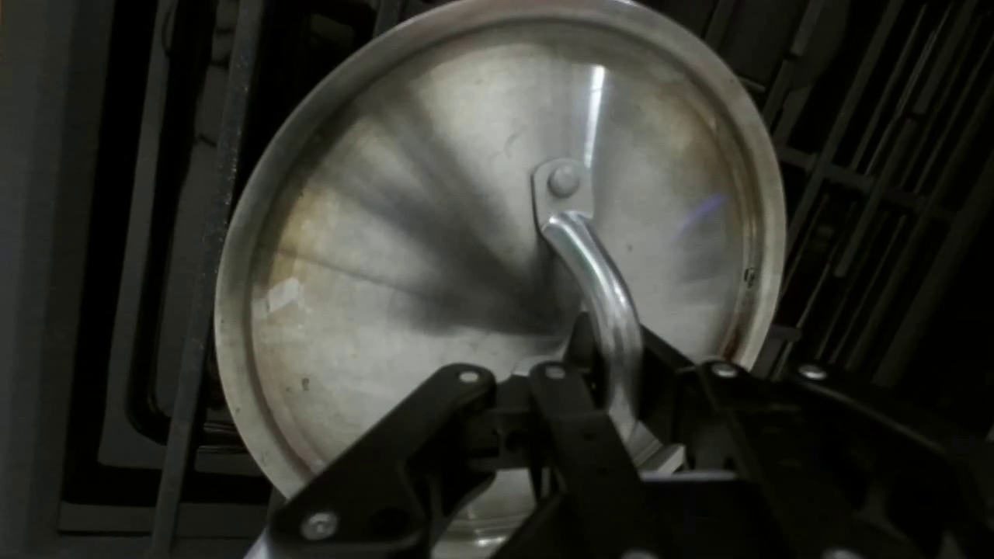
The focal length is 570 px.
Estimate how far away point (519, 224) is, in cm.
17.0
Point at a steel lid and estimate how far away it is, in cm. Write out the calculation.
Position in the image: (372, 233)
Edge pixels: (216, 293), (768, 137)
Size in pixels = sqrt((768 - 216)^2 + (293 - 137)^2) = 574 px
Actual size ≈ 18.0 cm
Depth = focal length * actual size / size in pixels = 570 * 18.0 / 574 = 17.9 cm
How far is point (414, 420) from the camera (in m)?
0.109
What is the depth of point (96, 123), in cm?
22.0
